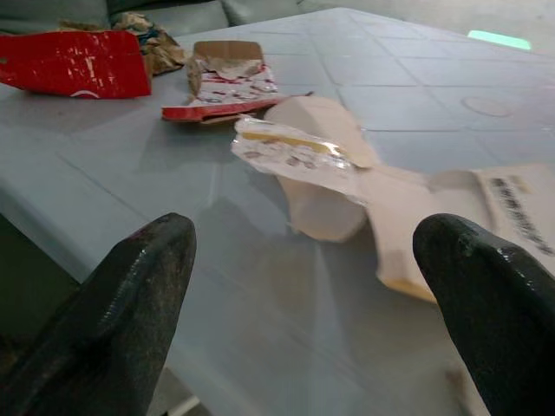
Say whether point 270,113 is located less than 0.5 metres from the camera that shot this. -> Yes
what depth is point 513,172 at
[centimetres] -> 23.8 centimetres
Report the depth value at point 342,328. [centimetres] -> 14.9 centimetres
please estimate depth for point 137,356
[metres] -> 0.064 metres
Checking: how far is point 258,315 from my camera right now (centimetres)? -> 15.0 centimetres
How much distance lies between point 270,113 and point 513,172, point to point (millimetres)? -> 171 millimetres
